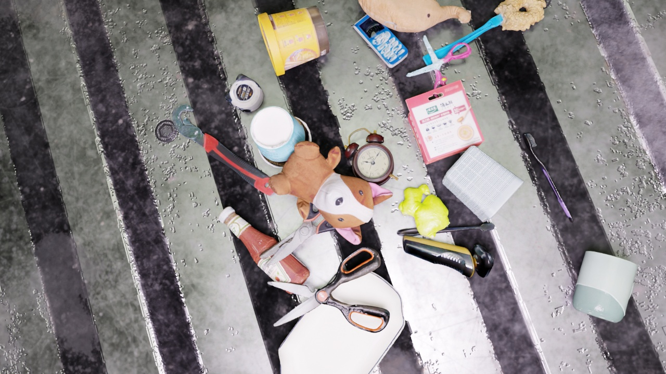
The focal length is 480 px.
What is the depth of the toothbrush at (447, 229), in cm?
90.4
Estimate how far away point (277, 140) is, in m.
0.84
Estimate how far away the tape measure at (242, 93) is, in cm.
96.2
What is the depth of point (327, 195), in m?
0.79
